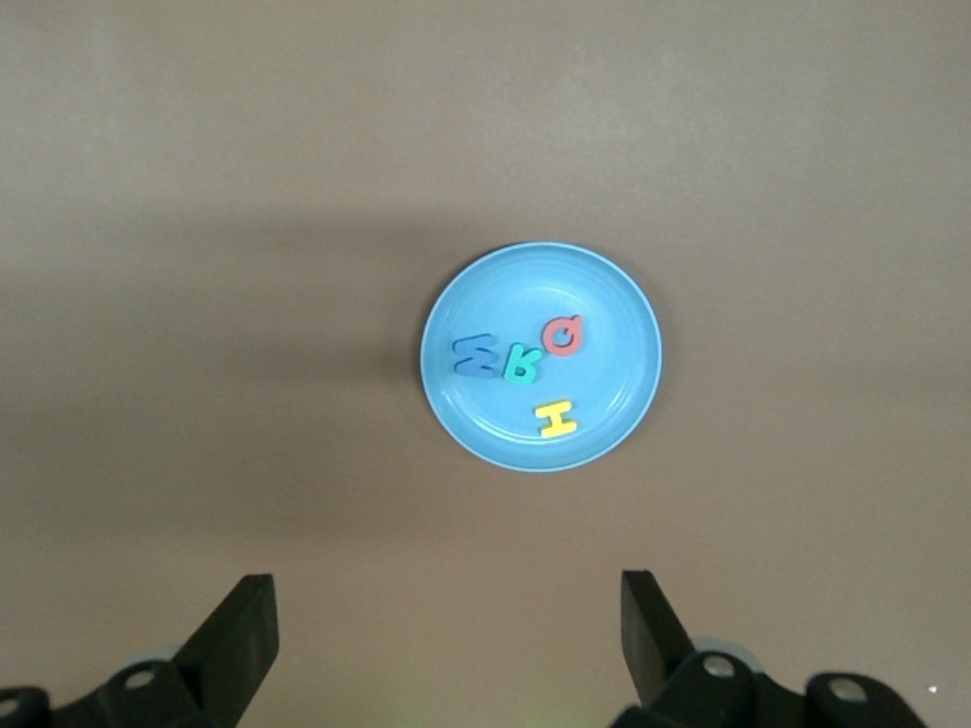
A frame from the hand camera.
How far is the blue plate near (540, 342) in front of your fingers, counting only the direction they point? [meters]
0.338 m
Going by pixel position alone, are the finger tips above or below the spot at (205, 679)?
Above
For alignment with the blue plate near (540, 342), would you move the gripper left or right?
Right
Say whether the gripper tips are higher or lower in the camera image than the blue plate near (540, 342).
Lower
